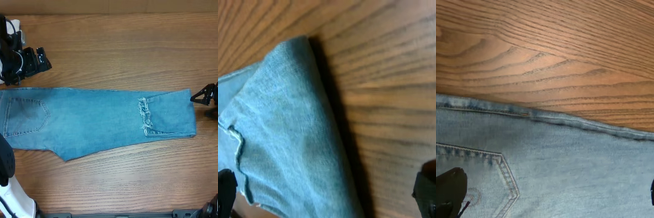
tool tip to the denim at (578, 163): 0.18 meters.
